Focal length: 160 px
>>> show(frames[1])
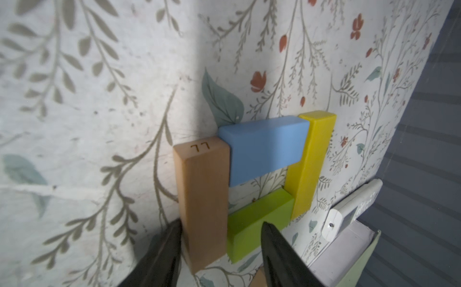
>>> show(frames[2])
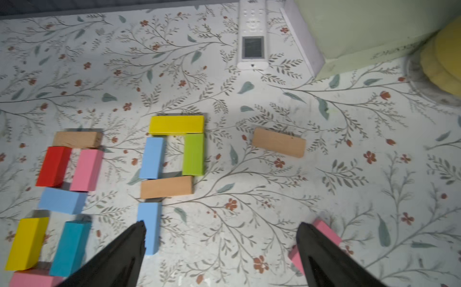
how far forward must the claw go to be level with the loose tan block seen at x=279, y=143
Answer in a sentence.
The forward offset of the loose tan block seen at x=279, y=143 from the gripper's fingertips along the tool axis is 0.150 meters.
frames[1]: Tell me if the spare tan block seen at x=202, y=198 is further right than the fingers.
no
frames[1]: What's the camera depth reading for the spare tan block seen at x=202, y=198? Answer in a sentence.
The distance from the camera to the spare tan block seen at x=202, y=198 is 0.079 meters.
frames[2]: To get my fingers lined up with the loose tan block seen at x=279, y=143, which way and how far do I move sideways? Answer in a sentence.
The side-to-side move that centers the gripper on the loose tan block seen at x=279, y=143 is 0.080 meters right.
